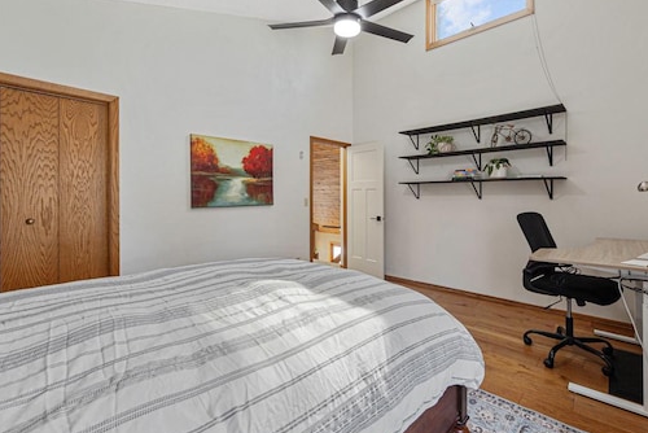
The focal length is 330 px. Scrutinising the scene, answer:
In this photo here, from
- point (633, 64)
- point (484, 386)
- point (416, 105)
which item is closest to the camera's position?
point (484, 386)

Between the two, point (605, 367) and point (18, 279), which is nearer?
point (605, 367)

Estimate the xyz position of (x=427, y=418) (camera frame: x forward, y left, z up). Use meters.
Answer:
(1.29, -0.41, -0.79)

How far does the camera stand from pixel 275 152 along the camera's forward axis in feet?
13.6

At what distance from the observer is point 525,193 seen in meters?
3.29

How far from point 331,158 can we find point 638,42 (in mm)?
4797

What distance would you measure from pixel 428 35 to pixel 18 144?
4.27 metres

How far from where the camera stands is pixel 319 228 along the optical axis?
22.3 ft

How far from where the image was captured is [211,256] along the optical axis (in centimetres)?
368

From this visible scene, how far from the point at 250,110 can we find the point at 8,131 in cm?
204

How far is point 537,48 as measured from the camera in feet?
10.4

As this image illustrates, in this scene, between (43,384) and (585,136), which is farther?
(585,136)

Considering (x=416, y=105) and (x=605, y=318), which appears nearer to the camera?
(x=605, y=318)

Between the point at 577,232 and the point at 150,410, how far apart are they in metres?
3.59

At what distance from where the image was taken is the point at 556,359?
229 centimetres

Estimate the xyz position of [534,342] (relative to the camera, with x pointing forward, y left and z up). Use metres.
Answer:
(2.56, -1.71, -1.01)

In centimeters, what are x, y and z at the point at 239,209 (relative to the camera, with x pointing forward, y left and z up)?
(390, 95, 9)

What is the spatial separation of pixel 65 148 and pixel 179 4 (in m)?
1.69

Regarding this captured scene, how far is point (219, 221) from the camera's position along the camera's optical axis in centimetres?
374

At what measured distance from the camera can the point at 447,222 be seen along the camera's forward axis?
3966 millimetres

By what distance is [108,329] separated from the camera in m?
1.14

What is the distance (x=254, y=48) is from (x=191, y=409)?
3.96 meters

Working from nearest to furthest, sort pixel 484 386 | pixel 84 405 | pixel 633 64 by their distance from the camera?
pixel 84 405, pixel 484 386, pixel 633 64
